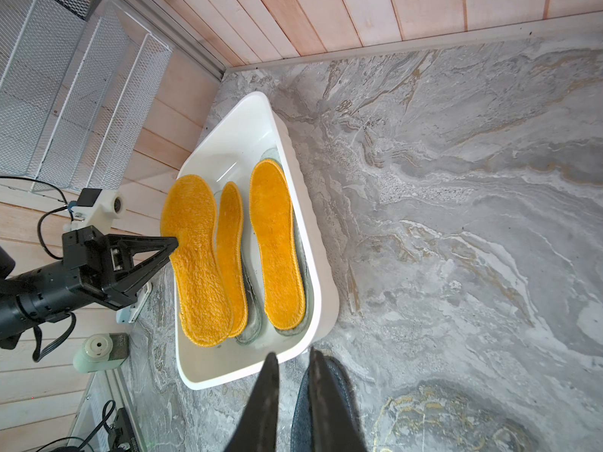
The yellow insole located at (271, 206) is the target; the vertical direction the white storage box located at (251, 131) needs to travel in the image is down.
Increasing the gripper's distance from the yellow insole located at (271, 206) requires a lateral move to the right.
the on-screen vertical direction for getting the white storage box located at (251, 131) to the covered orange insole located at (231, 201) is down
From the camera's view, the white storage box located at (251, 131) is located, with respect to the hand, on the left.
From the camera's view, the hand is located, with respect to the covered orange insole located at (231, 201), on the right.
